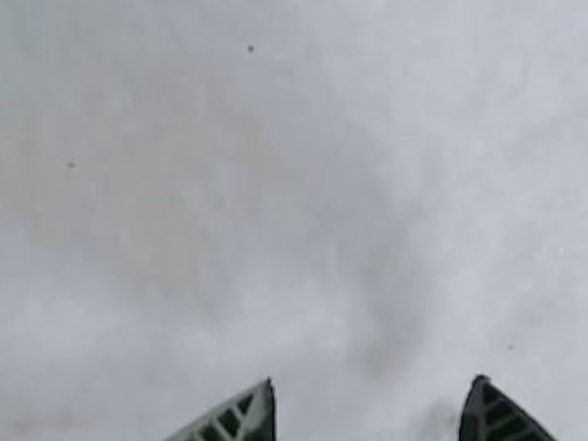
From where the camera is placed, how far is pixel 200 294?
0.134 metres

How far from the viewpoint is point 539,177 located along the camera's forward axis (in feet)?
0.427

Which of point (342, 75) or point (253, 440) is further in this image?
point (342, 75)

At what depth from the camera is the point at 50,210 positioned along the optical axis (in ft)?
0.436

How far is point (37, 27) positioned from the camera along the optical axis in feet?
0.422

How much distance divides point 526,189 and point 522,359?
31mm

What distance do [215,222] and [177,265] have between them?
1.0 centimetres

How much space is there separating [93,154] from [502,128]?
0.232ft

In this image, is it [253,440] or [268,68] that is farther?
[268,68]

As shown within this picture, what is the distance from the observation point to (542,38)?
12.7 cm

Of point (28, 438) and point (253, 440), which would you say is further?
point (28, 438)

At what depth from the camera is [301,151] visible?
0.131 meters

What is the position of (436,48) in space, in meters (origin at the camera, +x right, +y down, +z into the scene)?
(0.024, -0.029, 0.128)

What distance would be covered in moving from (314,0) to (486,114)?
35 millimetres

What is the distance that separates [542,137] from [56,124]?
84 mm

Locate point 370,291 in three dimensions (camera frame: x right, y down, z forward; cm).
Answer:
(1.4, 1.3, 13.4)

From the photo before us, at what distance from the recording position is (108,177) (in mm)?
132

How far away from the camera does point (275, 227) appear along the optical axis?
132mm

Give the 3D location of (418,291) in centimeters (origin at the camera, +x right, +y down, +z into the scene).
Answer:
(2.3, 1.3, 13.4)

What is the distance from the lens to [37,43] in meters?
0.129

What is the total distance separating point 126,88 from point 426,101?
0.168 feet
